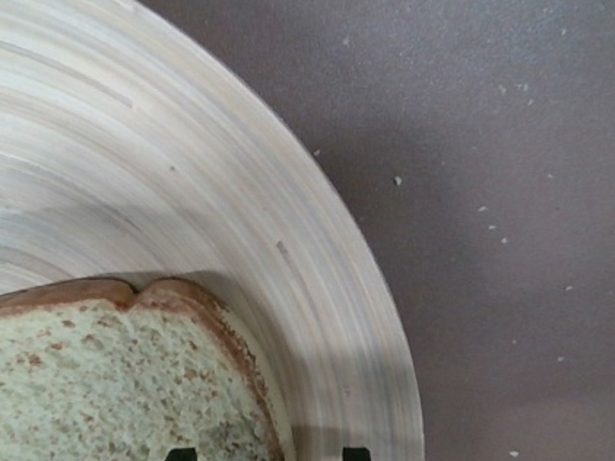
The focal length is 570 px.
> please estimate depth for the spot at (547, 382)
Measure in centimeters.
18.9
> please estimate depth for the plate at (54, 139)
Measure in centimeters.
15.8
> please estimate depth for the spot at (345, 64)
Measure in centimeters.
17.2
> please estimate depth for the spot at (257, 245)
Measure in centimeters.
15.3
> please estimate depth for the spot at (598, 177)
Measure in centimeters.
17.4
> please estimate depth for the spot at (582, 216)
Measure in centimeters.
17.7
